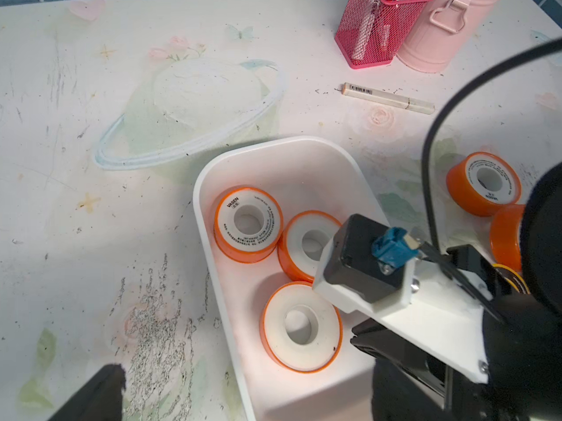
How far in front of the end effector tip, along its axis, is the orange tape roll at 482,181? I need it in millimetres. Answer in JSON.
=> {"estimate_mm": 259}
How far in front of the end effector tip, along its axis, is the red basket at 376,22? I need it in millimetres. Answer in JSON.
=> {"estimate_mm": 385}
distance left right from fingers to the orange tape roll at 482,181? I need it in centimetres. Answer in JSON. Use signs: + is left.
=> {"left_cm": -28.2}
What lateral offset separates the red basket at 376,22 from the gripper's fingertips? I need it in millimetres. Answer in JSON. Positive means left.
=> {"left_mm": -173}
